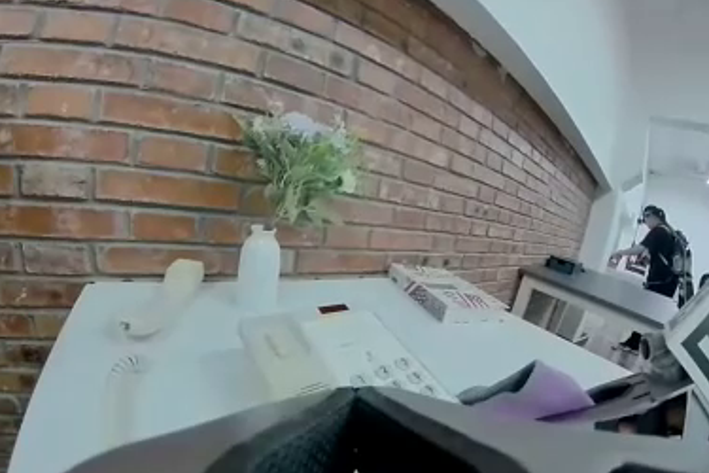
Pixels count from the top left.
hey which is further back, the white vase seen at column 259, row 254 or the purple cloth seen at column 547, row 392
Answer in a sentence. The white vase is more distant.
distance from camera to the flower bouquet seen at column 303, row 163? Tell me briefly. Roughly 0.400 m.
